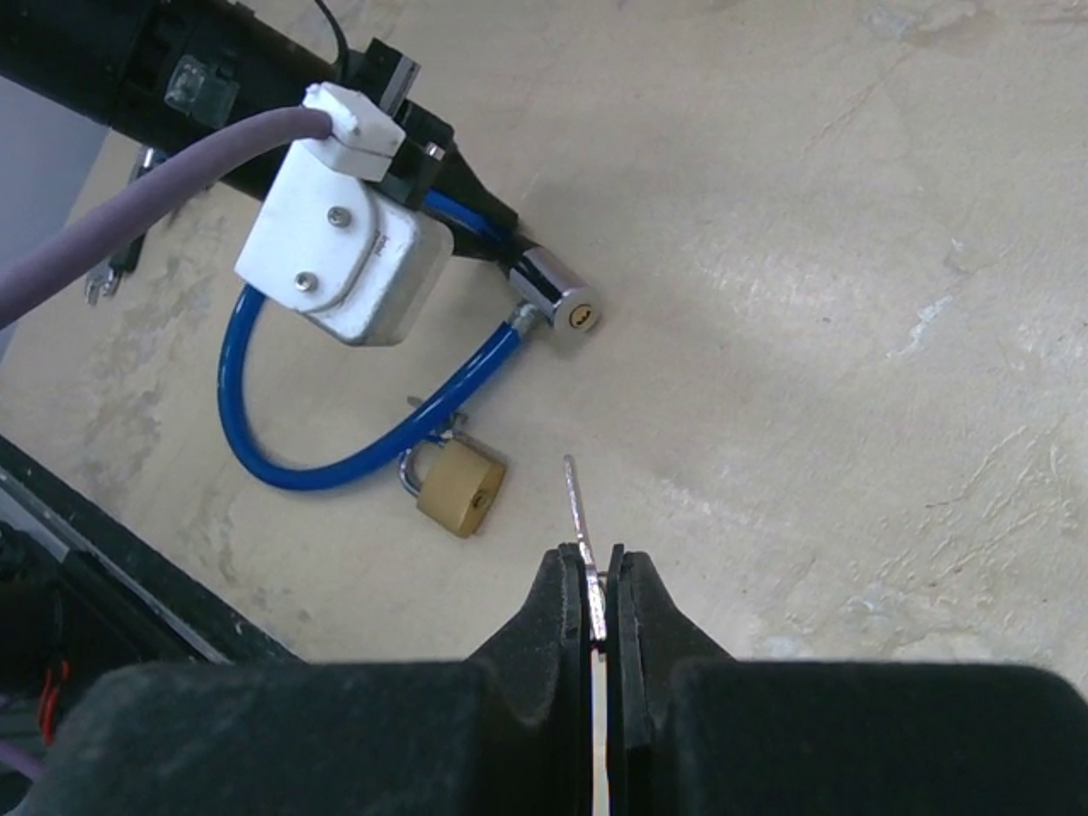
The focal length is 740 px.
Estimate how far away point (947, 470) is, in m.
0.250
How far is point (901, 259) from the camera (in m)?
0.276
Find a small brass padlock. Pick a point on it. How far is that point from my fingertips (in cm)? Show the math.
Where the fingertips would meet: at (603, 548), depth ≈ 14.8 cm
Small brass padlock: at (458, 492), depth ≈ 32.8 cm
Ahead = object depth − fingertip depth = 32.8 − 14.8 = 18.0 cm
Right of the fingertips ≈ -6.7 cm
Down from the fingertips ≈ 0.7 cm
Total distance = √(ahead² + right² + down²) = √(18.0² + (-6.7)² + 0.7²) = 19.2 cm
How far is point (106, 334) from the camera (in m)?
0.527
